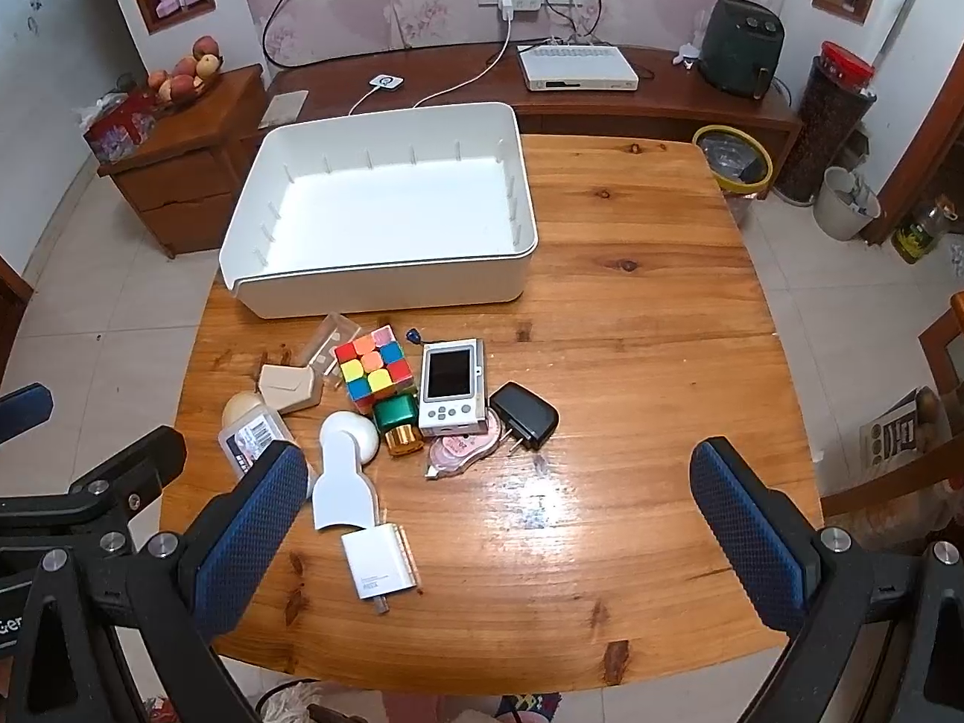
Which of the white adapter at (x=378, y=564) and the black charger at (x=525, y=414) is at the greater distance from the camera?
The black charger
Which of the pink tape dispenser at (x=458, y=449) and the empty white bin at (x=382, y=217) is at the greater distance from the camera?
The empty white bin
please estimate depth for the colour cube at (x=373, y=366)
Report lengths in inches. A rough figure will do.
14 inches
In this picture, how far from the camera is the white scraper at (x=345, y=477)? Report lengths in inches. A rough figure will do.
13 inches
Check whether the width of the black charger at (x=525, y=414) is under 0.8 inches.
No
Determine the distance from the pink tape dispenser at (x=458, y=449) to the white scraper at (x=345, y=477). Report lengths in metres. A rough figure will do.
0.10 metres
